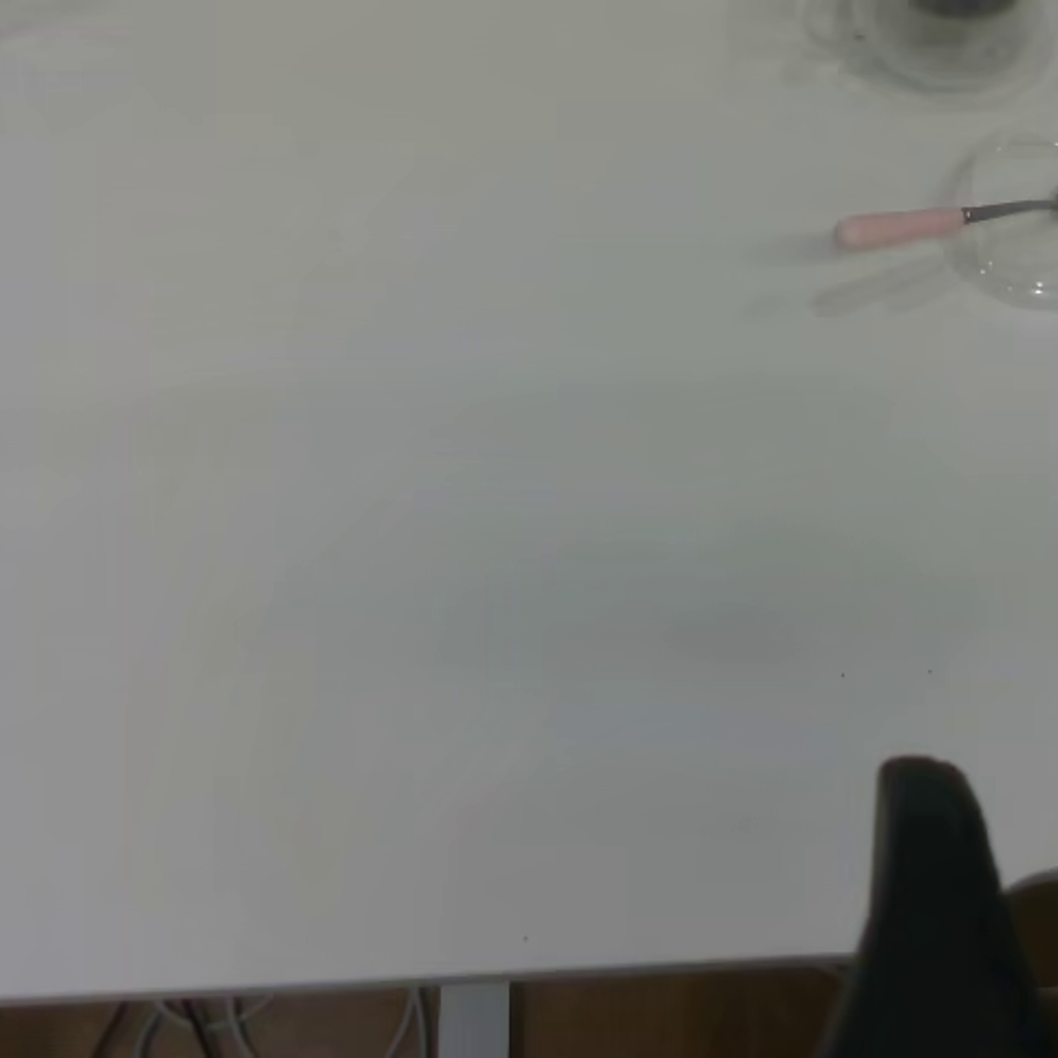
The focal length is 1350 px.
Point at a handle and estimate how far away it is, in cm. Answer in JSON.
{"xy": [876, 230], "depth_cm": 57.6}
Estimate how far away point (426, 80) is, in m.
0.622
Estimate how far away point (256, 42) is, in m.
0.634
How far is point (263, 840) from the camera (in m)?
0.475
